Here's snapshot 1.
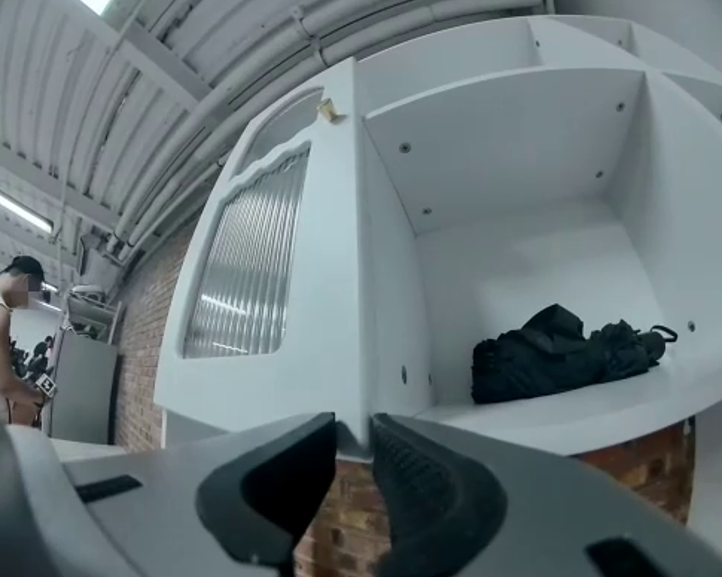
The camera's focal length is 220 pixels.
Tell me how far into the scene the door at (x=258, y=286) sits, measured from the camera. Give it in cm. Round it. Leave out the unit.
20
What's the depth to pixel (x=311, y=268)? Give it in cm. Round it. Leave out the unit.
16
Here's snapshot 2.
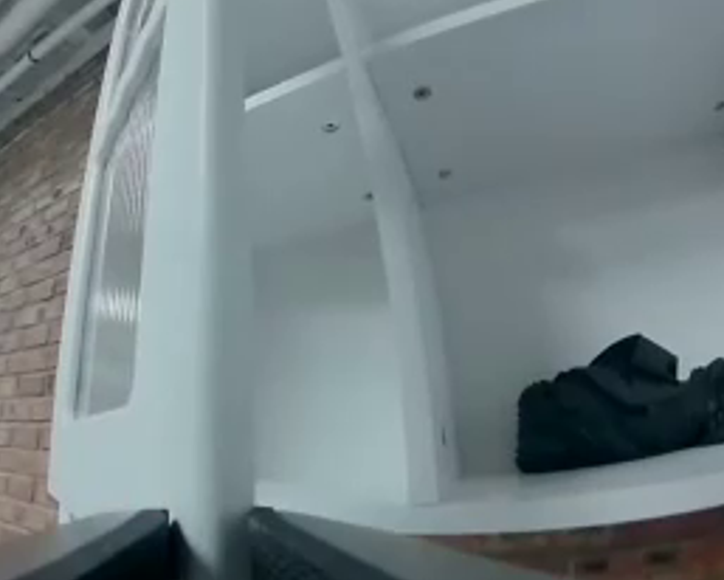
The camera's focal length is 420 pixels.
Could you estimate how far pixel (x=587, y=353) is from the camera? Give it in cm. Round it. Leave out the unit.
43
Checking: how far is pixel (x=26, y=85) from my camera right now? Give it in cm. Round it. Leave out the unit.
114
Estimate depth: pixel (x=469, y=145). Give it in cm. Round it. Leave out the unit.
44
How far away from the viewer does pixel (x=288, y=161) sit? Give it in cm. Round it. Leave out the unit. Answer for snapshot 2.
41
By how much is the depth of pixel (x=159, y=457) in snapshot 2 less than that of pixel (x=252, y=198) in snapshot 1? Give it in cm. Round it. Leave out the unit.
17
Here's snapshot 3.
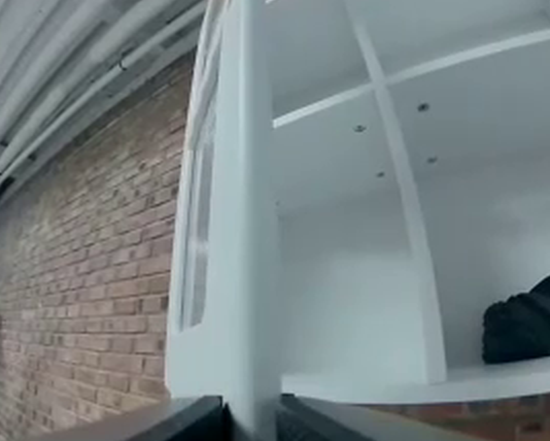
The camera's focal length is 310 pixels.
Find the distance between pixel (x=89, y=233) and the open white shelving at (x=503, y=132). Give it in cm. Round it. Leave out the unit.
135
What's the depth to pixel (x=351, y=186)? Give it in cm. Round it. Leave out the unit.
53
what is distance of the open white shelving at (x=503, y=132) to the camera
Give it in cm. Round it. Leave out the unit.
40
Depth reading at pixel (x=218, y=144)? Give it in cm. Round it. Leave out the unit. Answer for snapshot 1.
103
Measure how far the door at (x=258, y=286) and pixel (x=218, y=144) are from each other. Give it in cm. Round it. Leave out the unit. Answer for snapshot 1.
136
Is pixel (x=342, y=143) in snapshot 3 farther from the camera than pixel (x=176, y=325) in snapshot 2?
yes
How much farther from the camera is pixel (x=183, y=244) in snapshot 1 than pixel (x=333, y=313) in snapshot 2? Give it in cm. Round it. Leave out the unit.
79
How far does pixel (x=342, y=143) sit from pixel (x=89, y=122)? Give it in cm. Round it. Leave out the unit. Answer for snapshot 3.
173
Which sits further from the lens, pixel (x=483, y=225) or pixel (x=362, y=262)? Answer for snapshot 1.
pixel (x=483, y=225)
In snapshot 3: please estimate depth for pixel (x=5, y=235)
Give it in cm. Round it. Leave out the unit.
190
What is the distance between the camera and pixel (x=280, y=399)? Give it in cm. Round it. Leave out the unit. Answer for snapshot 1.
13
